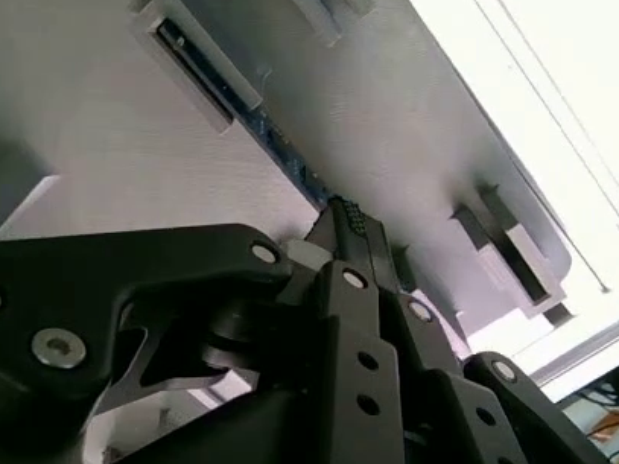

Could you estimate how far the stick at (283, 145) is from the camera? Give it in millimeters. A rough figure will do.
176
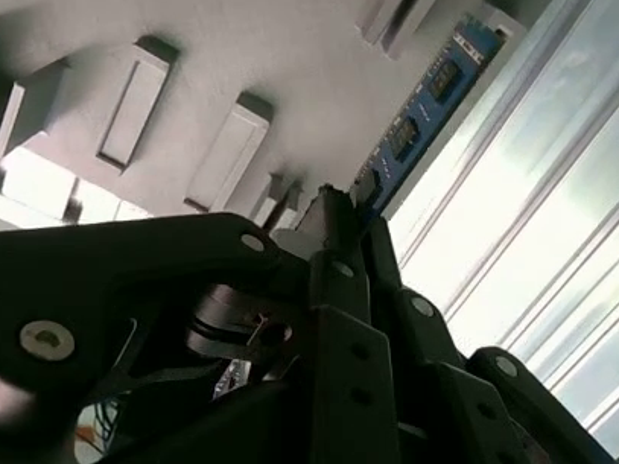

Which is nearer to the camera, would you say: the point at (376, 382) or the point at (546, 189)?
point at (376, 382)
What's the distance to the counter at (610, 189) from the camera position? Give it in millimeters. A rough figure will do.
287
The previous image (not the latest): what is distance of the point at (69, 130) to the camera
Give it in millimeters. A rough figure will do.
183
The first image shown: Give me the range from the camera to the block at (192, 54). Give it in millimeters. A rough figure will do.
151
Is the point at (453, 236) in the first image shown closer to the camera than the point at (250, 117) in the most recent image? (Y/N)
Y.
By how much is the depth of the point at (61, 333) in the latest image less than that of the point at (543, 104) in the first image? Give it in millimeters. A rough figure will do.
116
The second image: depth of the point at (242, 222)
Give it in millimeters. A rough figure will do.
123
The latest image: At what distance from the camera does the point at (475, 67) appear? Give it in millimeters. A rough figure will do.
133
